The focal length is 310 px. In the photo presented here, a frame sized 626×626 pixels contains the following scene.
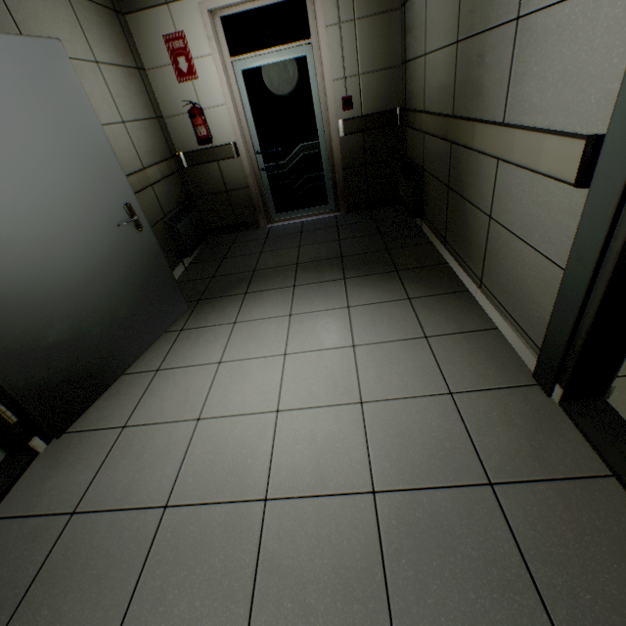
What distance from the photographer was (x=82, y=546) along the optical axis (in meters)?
1.44

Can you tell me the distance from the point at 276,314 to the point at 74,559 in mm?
1883

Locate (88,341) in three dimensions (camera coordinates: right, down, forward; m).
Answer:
(-1.53, 0.20, 2.13)

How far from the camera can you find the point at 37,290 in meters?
1.84

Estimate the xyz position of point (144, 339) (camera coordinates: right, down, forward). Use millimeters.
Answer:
(-1378, 220, 2557)

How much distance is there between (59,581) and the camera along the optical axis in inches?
52.6

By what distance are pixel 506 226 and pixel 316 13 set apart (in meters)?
3.38

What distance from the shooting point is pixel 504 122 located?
175cm

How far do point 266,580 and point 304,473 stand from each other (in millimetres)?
428

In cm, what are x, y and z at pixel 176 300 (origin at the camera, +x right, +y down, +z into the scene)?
(-126, -11, 289)

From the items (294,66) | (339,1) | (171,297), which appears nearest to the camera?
(171,297)

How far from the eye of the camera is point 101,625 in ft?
3.90

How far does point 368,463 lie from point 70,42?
396 centimetres

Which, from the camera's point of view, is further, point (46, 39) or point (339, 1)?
point (339, 1)

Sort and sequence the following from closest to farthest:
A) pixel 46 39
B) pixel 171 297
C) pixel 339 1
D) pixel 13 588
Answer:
1. pixel 13 588
2. pixel 46 39
3. pixel 171 297
4. pixel 339 1

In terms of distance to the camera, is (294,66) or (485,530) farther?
(294,66)

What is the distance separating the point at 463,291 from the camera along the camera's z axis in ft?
8.28

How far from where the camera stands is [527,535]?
1.18 m

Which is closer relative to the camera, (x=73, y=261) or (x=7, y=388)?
(x=7, y=388)

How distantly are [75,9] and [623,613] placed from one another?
5.05m

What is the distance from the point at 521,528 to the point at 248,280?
2908 mm

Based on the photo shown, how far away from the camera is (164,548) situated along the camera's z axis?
1.37m

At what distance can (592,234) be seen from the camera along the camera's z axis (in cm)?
120
